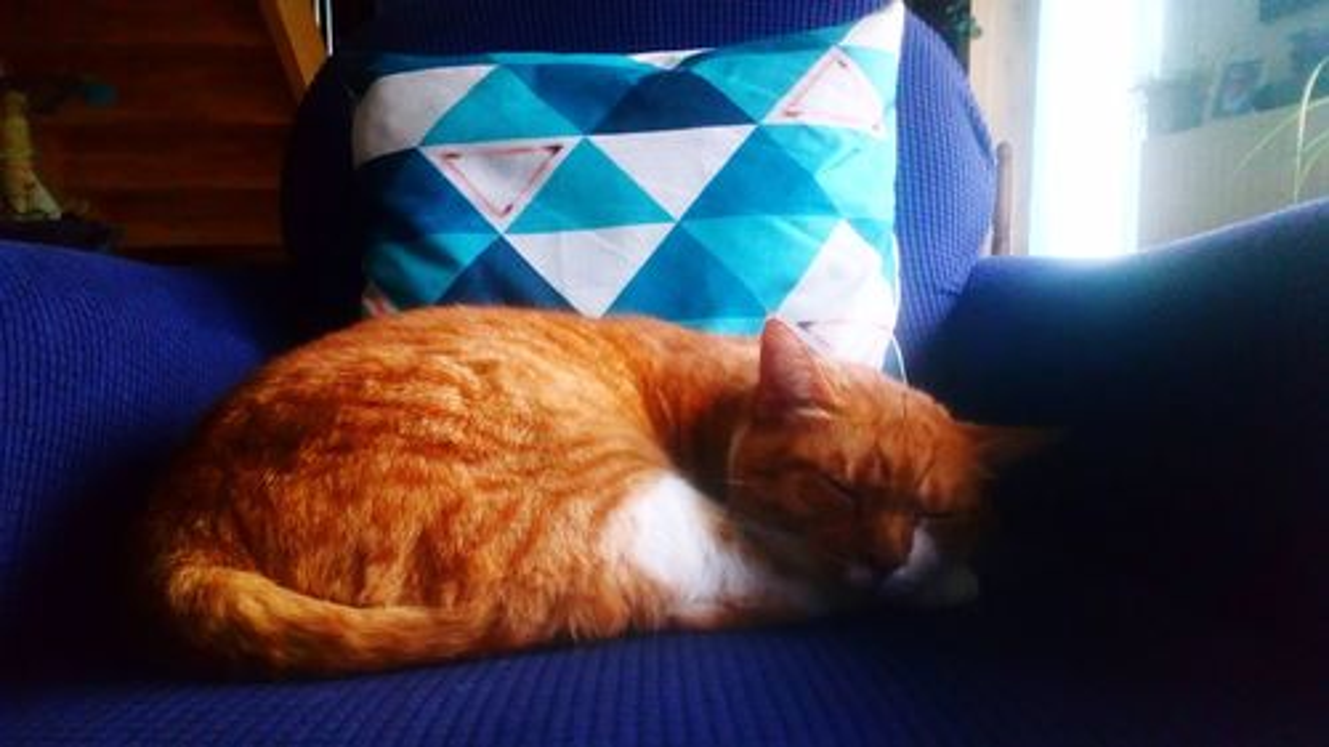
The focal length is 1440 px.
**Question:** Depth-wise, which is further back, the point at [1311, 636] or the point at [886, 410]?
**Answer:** point at [886, 410]

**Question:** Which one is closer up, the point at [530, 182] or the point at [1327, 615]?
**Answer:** point at [1327, 615]

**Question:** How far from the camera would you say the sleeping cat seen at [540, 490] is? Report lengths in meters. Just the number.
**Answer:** 0.724

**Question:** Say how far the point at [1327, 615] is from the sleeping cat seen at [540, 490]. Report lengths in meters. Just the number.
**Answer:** 0.374

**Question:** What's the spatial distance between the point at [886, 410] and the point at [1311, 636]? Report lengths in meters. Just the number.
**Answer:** 0.256

